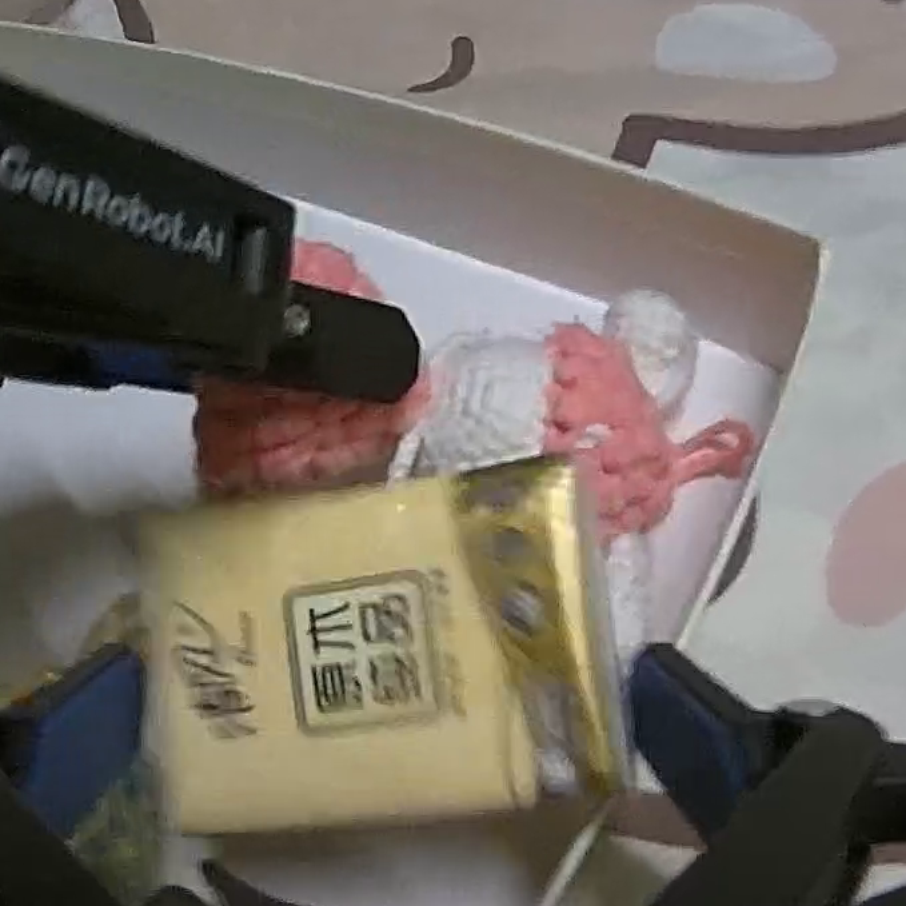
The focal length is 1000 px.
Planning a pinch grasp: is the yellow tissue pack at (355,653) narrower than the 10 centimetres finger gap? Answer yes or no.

yes

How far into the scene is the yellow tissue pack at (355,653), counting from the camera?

12.1 centimetres

